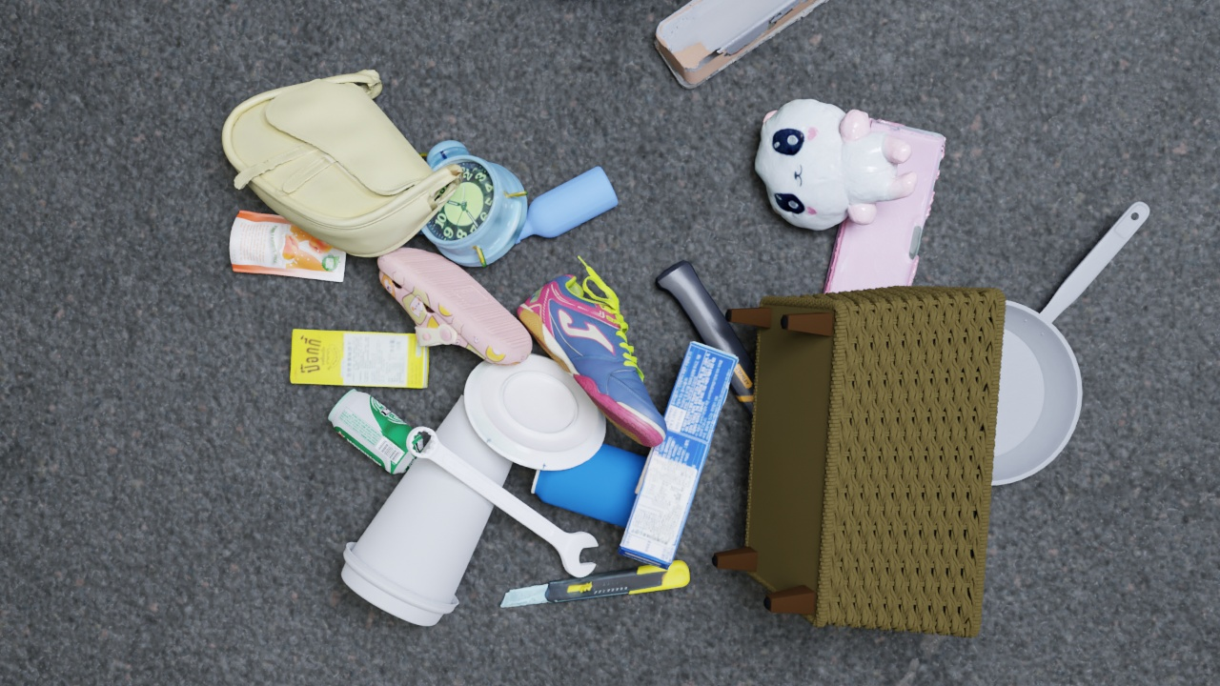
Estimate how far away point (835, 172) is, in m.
0.86
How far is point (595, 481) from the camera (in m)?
0.90
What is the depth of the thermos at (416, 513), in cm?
92.9
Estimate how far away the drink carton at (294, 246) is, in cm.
97.7
